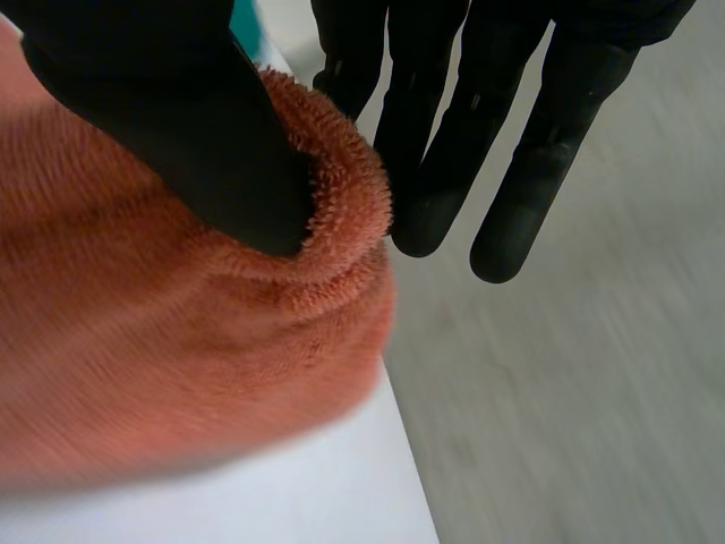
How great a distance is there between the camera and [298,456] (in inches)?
13.96

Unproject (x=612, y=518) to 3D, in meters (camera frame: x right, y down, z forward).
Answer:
(0.307, 0.303, 0.535)

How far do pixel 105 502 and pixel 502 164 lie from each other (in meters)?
0.66

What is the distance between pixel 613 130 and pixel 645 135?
41 mm

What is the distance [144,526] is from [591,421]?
21.35 inches

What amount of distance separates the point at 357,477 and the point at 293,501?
127 millimetres

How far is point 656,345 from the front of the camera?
563 millimetres

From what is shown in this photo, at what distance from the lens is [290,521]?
313 millimetres

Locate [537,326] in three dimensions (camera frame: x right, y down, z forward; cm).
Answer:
(25.0, 8.2, 62.2)

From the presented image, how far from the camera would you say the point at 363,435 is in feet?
1.62

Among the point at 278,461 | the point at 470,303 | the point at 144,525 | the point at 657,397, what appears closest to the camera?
the point at 144,525

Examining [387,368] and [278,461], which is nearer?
[278,461]

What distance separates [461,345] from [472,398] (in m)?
0.08

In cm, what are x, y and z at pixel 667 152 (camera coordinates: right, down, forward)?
(43.0, -16.1, 61.4)

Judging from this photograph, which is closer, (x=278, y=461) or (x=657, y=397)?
(x=278, y=461)

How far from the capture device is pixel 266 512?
293 millimetres

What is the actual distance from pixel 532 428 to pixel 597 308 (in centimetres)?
18.3

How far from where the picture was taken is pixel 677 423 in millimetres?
535

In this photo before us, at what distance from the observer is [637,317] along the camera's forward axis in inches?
22.80

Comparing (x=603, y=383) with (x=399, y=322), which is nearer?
(x=603, y=383)

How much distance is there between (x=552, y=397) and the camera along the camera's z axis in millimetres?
593

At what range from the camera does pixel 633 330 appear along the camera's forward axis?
22.69 inches

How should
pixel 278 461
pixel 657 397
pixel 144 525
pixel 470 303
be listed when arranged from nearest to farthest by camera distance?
pixel 144 525 < pixel 278 461 < pixel 657 397 < pixel 470 303
